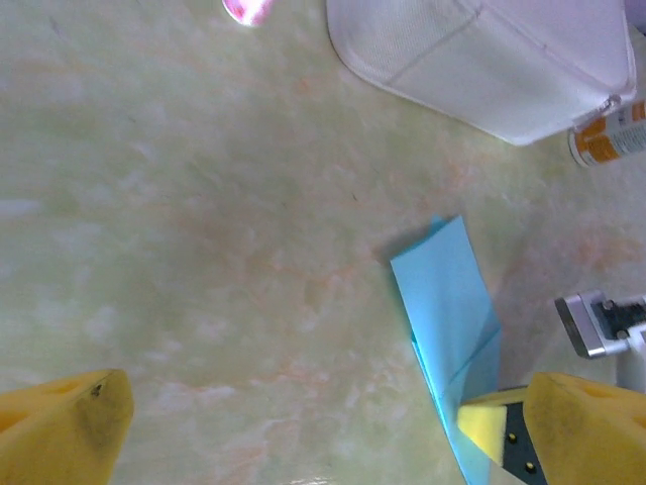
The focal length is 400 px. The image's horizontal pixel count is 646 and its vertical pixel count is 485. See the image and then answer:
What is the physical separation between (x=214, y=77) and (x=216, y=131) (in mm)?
33

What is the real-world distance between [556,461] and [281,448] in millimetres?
157

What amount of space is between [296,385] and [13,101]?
19.0 centimetres

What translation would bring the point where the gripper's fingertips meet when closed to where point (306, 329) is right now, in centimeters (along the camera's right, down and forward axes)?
(-1.1, 2.1, 13.3)

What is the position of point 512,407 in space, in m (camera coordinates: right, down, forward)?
(0.116, 0.101, 0.241)

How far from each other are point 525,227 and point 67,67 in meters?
0.368

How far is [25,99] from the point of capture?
173mm

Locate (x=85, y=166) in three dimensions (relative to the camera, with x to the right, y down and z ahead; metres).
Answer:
(-0.109, -0.035, 0.181)

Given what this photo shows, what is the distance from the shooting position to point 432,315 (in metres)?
0.284

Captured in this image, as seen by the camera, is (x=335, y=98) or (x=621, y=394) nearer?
(x=621, y=394)

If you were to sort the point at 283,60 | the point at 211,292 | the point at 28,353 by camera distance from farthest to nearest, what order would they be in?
the point at 283,60 > the point at 211,292 > the point at 28,353

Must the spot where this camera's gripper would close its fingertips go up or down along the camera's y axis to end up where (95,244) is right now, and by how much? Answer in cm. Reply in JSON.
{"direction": "up", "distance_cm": 2.9}

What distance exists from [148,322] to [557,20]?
0.318 m

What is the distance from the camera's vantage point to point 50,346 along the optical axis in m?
0.163

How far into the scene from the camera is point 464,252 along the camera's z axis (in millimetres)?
314

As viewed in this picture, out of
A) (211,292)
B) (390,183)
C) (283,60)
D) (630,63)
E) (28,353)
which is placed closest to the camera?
(28,353)

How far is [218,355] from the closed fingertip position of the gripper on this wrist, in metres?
0.120

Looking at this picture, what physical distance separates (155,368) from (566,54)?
32.2cm

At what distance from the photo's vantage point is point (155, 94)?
0.671 feet

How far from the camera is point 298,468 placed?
0.211 metres

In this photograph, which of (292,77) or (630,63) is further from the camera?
(630,63)

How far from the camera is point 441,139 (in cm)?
32.5

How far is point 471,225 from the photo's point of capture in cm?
32.8

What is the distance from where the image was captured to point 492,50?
0.827 ft

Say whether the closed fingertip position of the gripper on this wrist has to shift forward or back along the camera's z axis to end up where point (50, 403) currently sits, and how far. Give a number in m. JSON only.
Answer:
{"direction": "back", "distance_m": 0.022}

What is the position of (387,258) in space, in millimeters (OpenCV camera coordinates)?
(44, 11, 271)
